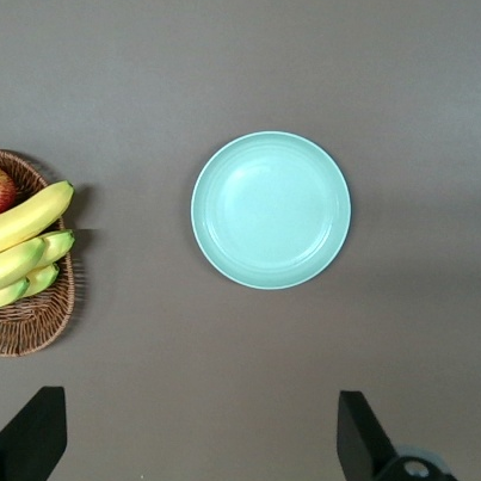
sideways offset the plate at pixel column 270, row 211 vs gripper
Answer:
Right 2.3 inches
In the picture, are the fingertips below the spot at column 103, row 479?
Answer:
No
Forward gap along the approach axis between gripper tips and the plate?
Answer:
17.4 inches
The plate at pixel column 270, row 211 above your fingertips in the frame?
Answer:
Yes
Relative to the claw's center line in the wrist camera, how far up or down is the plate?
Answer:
Up 2.5 inches
